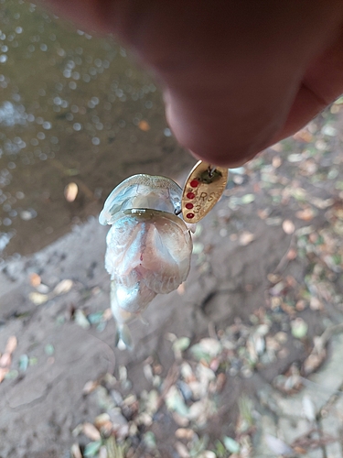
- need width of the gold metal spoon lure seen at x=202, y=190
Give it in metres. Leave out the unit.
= 0.013
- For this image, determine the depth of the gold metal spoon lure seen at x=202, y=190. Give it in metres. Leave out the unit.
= 0.209
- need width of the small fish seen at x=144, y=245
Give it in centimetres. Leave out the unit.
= 3.1
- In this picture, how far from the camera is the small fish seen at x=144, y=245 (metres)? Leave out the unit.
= 0.210
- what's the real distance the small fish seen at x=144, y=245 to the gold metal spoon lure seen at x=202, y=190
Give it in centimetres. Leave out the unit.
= 2.9
